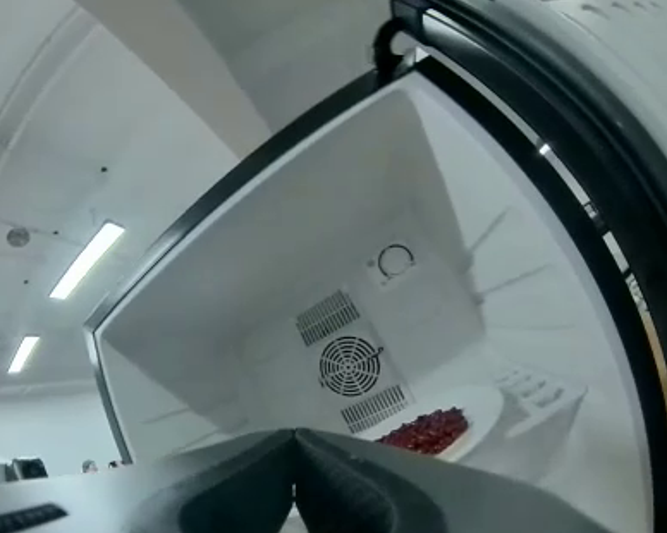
Where in the image can you see the red food?

(423, 428)

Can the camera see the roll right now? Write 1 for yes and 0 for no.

0

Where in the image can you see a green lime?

not in the image

